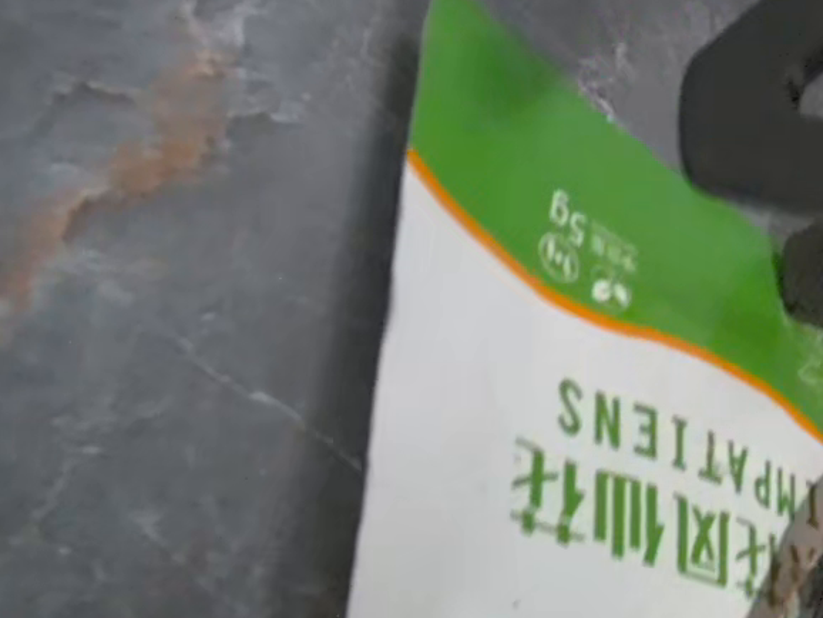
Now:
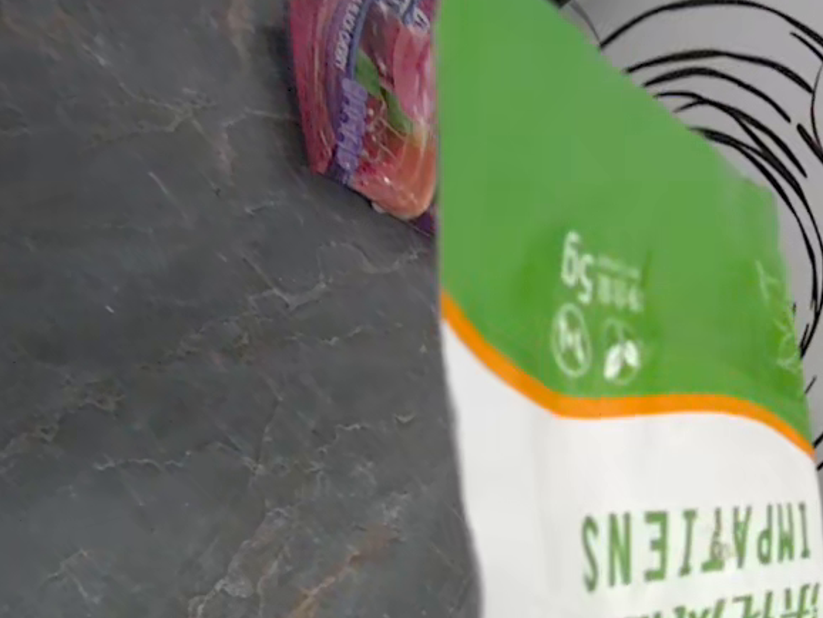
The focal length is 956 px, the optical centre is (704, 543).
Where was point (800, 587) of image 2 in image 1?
moved
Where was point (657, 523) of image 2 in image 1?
moved
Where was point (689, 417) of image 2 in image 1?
moved
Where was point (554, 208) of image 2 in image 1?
moved
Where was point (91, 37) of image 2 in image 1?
out of view
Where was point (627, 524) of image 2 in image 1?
moved
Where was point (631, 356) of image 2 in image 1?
moved
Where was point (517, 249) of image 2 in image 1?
moved
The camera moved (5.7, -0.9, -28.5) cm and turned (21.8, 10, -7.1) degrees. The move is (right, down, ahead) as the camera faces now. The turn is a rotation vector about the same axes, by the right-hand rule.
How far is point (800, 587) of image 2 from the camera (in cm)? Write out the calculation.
Match in image 1: it moved, so can't triangulate
Depth by eye ≈ 15.2 cm
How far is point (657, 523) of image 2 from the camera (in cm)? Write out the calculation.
Match in image 1: it moved, so can't triangulate
Depth by eye ≈ 11.3 cm
